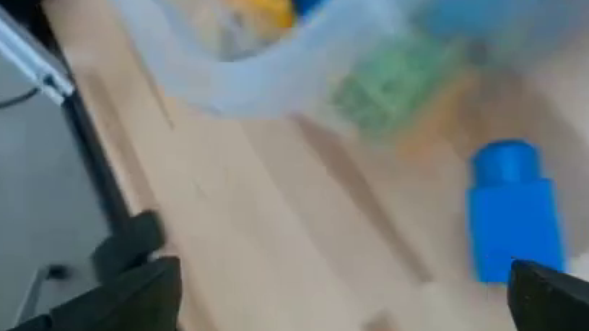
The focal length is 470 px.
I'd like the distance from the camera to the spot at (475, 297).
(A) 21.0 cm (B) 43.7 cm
A
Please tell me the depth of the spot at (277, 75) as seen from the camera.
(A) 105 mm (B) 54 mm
A
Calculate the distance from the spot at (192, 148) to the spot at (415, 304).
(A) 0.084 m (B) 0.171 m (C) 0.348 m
B
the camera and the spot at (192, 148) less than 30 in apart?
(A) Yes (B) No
A
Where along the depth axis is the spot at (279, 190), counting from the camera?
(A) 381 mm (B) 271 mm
B
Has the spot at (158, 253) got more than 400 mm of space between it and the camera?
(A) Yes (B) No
B
